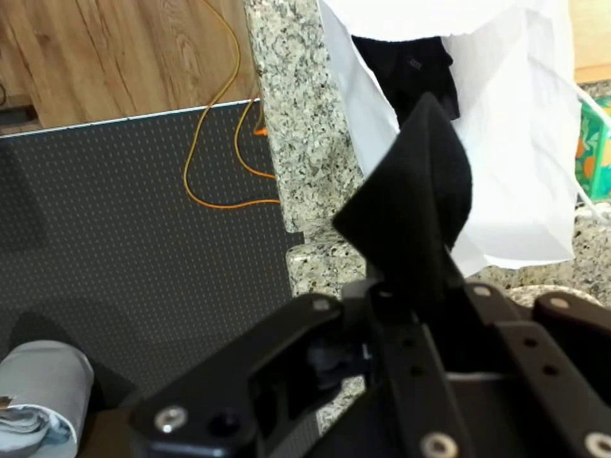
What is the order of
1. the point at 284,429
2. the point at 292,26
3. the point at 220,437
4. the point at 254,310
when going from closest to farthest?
the point at 220,437, the point at 284,429, the point at 292,26, the point at 254,310

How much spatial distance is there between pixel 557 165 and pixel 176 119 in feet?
4.276

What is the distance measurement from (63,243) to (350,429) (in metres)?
1.803

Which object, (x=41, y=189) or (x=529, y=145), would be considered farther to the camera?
(x=41, y=189)

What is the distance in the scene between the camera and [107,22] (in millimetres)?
1345

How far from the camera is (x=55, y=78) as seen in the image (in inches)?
55.54

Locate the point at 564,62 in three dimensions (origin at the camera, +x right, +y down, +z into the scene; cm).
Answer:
(18.6, -12.0, 32.8)

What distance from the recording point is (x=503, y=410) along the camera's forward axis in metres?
0.085

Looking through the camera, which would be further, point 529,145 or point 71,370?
point 71,370

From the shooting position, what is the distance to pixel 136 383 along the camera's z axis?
6.630 ft

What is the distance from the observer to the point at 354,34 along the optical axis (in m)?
0.293

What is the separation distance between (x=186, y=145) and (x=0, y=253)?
2.552 ft

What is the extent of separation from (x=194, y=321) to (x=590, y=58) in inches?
63.60

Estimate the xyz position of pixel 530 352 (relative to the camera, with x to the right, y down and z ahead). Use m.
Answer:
(0.046, 0.025, 0.092)

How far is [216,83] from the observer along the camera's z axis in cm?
144.5

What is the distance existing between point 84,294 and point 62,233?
0.262 m

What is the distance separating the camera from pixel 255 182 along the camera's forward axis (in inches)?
63.16

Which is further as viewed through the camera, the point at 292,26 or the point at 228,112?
the point at 228,112

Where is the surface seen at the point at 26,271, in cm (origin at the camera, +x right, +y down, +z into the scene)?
(-99.6, 15.2, 171.8)

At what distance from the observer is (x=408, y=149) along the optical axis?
132mm

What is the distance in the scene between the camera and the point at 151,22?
1352mm

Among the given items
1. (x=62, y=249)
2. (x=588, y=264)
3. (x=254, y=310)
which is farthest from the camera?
(x=254, y=310)

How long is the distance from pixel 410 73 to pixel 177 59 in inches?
39.39
